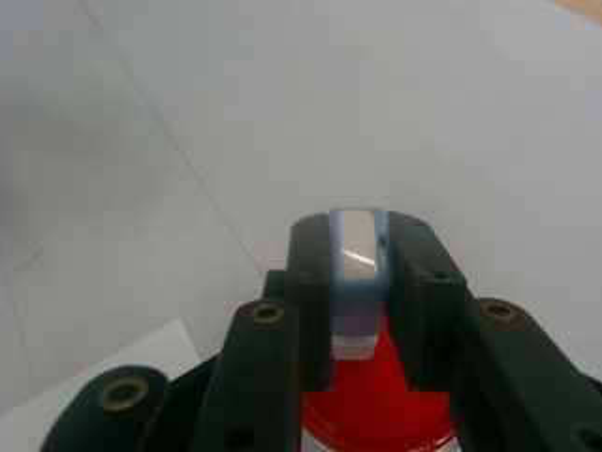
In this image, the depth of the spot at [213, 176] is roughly 0.209 meters.
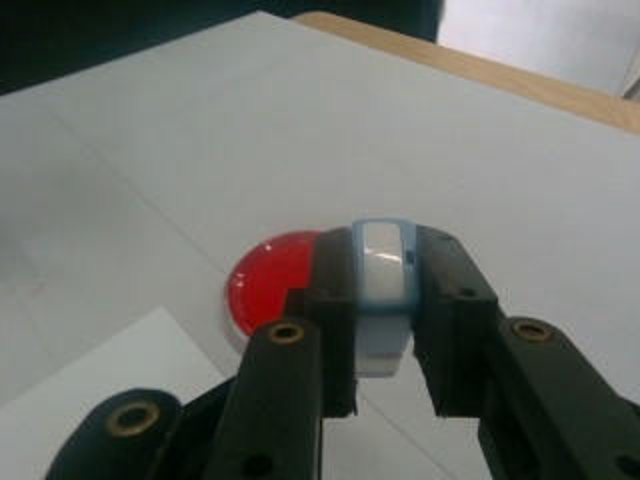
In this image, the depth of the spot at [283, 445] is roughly 0.050 meters.
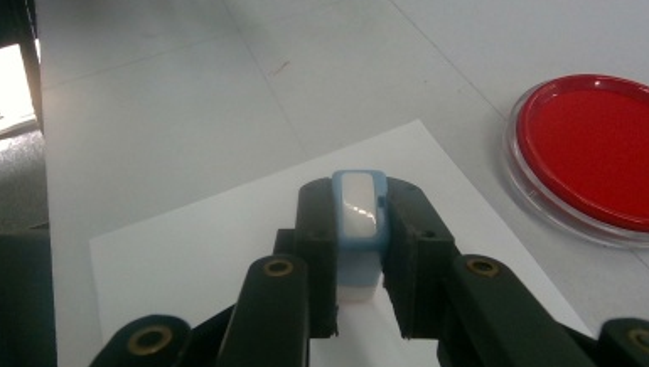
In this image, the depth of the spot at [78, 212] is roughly 0.150 meters.
